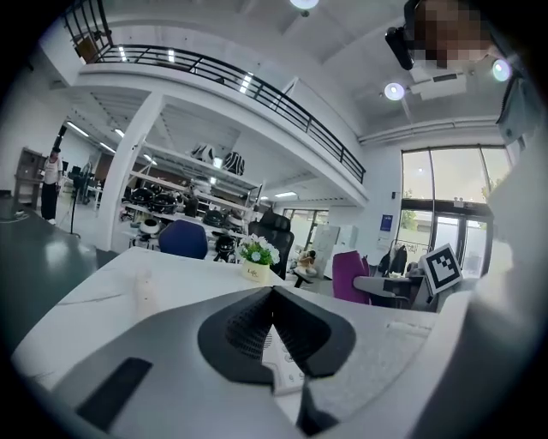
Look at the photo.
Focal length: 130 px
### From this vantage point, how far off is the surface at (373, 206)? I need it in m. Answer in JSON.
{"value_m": 3.14}

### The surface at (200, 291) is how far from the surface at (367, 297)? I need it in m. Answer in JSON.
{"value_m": 0.43}

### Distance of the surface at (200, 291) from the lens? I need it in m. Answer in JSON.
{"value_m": 0.33}

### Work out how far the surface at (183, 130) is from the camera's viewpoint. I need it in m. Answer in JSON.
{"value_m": 2.33}

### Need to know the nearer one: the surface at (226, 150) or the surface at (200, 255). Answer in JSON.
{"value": "surface at (200, 255)"}

